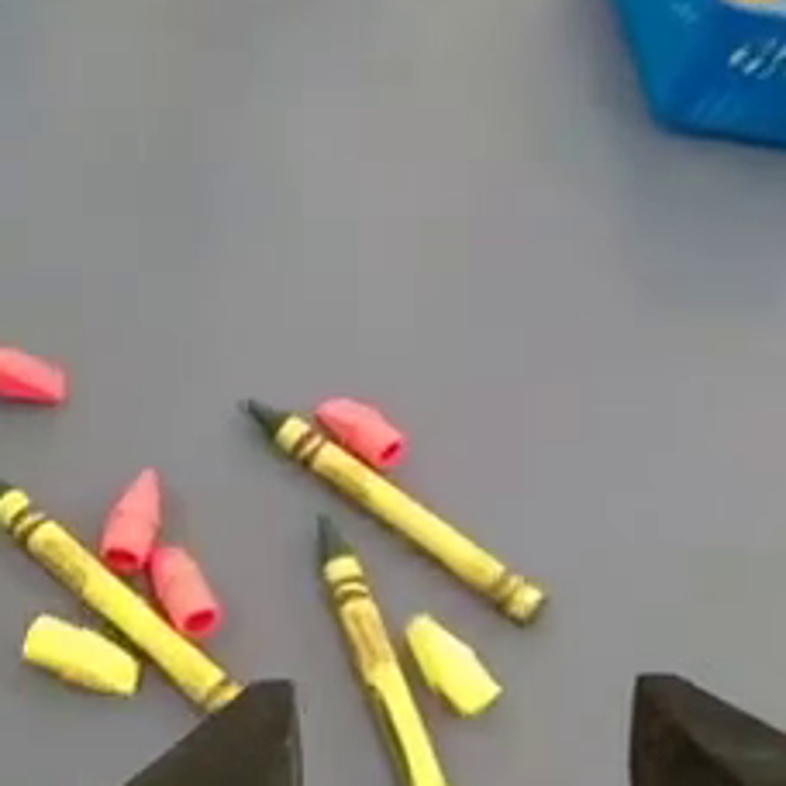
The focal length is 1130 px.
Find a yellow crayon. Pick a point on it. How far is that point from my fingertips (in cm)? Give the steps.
Where the fingertips would meet: at (469, 755), depth ≈ 10.9 cm
Yellow crayon: at (508, 591), depth ≈ 27.9 cm
Forward = object depth - fingertip depth = 27.9 - 10.9 = 17.0 cm
Right of the fingertips ≈ 2.6 cm
Down from the fingertips ≈ -1.2 cm
Distance = sqrt(forward^2 + right^2 + down^2) = sqrt(17.0^2 + 2.6^2 + (-1.2)^2) = 17.2 cm
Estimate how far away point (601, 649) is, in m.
0.284
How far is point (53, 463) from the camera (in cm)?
27.2
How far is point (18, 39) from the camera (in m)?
0.345
